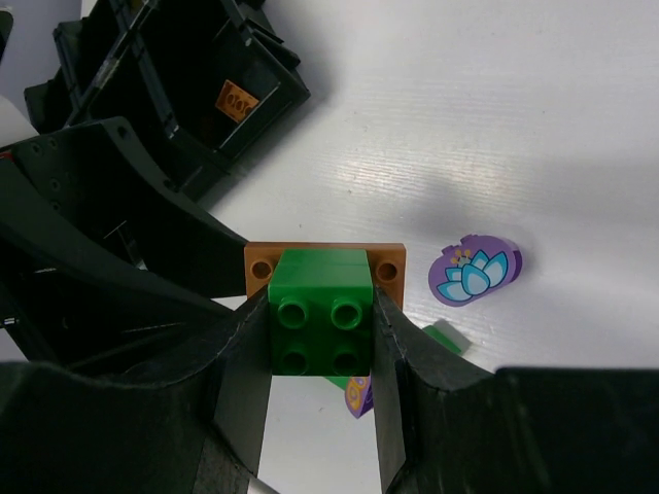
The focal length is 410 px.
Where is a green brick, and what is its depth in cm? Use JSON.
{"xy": [321, 287], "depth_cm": 12.5}
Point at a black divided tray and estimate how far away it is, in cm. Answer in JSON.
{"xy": [202, 76], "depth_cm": 45.8}
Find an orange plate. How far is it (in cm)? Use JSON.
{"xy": [262, 254], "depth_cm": 15.7}
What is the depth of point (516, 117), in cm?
29.2
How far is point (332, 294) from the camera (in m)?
0.125
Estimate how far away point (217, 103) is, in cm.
43.9
